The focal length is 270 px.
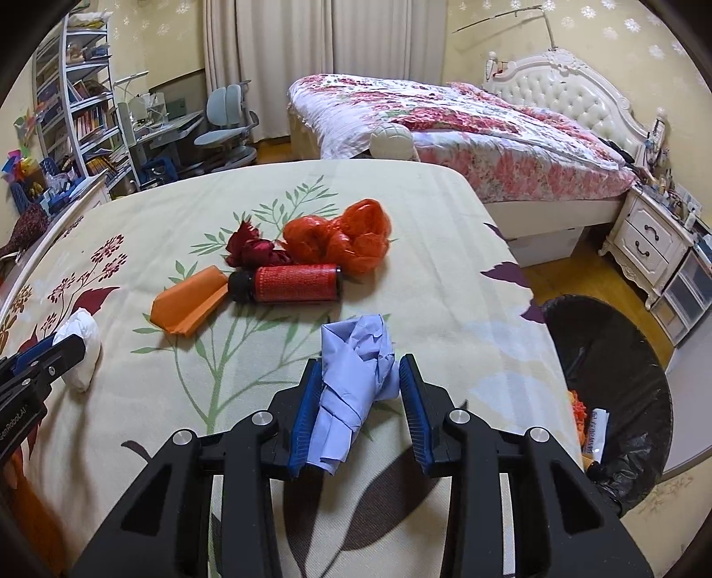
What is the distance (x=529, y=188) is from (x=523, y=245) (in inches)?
13.86

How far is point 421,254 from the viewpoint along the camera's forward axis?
20.3cm

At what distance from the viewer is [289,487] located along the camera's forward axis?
0.321 ft

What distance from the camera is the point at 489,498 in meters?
0.044

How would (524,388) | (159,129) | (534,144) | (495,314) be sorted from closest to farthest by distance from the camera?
(524,388) → (495,314) → (534,144) → (159,129)

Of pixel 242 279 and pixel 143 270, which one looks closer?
pixel 242 279

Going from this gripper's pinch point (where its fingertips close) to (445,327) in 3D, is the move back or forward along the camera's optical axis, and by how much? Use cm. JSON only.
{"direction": "forward", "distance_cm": 3.0}

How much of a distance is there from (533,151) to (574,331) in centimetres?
66.7

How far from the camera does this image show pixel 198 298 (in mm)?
155

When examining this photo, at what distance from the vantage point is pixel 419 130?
0.556m

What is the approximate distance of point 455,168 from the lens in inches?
23.75

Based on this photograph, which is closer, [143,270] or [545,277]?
[143,270]

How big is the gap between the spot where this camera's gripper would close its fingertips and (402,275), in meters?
0.083

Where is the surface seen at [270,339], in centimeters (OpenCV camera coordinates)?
(-5.1, 2.3, 15.0)

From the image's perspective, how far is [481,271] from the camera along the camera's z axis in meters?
0.194

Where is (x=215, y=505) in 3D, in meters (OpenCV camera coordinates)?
(-0.064, 0.091, 0.082)

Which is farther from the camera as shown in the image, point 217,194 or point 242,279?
point 217,194

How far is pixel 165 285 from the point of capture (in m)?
0.179

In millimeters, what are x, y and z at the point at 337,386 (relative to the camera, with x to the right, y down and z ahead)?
(-8, 32, 98)

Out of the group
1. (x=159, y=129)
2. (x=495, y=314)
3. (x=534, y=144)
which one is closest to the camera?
(x=495, y=314)

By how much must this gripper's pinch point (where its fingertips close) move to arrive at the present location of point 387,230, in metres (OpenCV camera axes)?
(0.017, -0.081, 0.045)

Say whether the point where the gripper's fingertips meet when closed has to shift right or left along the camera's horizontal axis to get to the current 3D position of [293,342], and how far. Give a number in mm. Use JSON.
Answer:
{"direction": "left", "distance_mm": 38}

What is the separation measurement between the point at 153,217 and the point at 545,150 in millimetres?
1051

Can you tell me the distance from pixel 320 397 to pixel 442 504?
0.076 m

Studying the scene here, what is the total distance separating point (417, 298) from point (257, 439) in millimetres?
132

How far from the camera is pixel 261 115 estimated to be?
7.090 feet

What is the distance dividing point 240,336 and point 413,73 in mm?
3313
